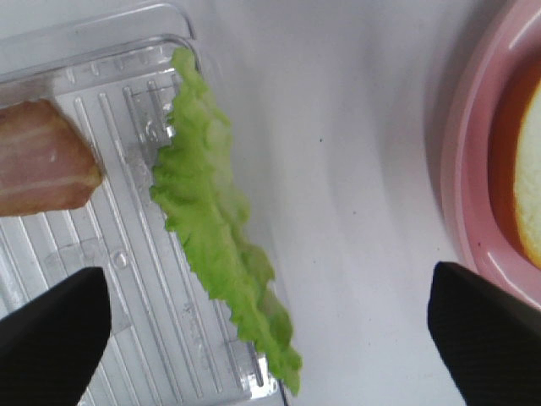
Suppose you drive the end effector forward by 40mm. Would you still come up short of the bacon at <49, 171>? yes
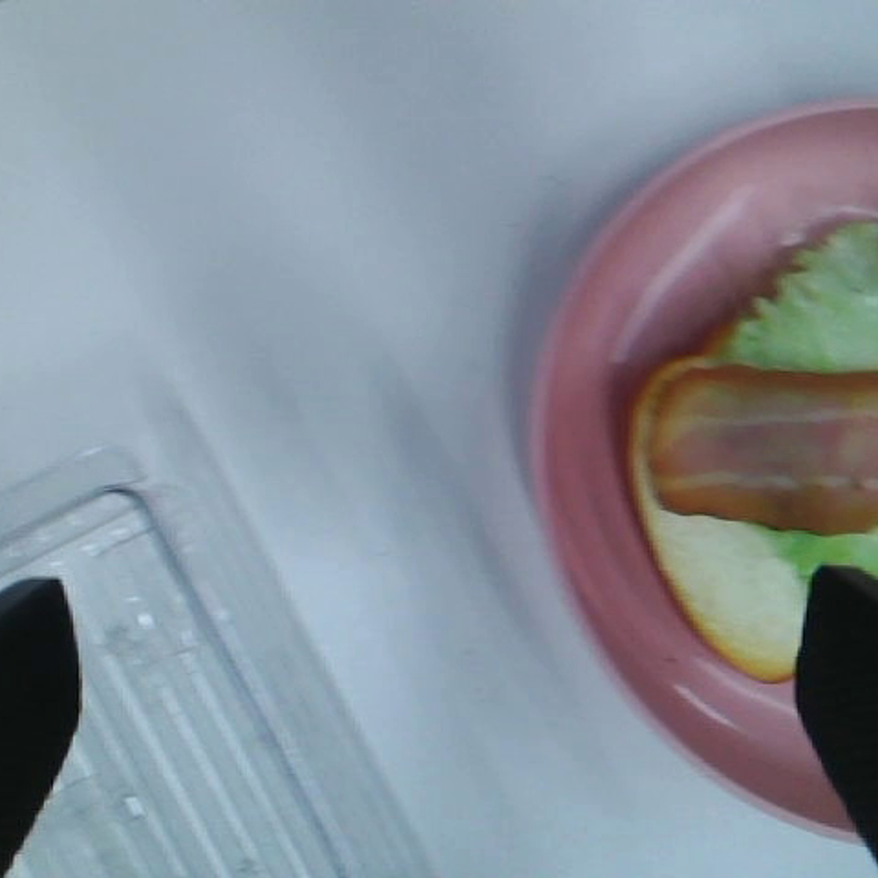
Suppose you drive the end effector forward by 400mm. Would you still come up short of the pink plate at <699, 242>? no
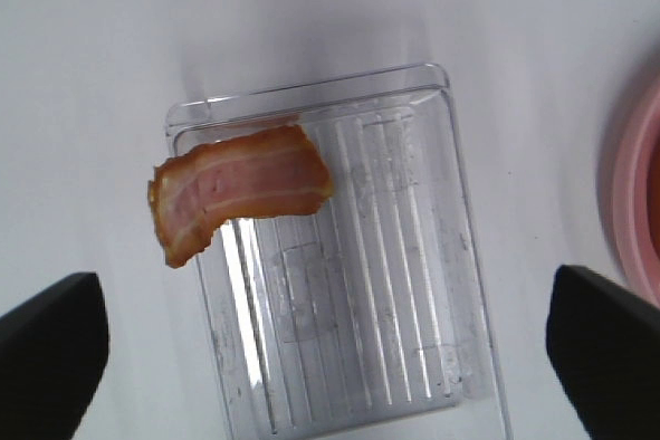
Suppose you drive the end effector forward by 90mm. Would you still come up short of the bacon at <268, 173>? yes
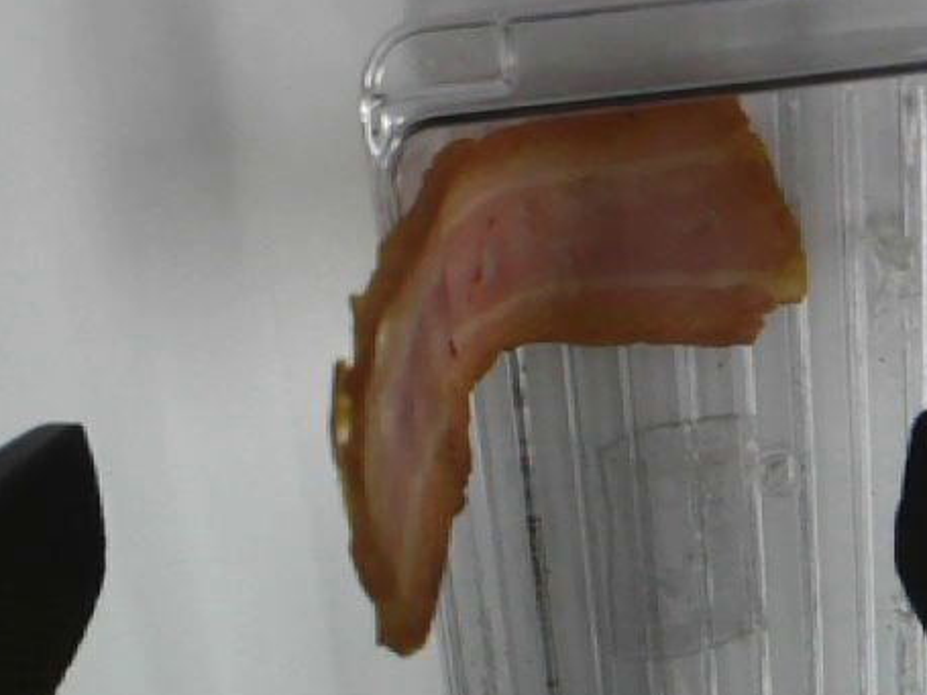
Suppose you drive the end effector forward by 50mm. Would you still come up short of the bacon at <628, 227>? yes
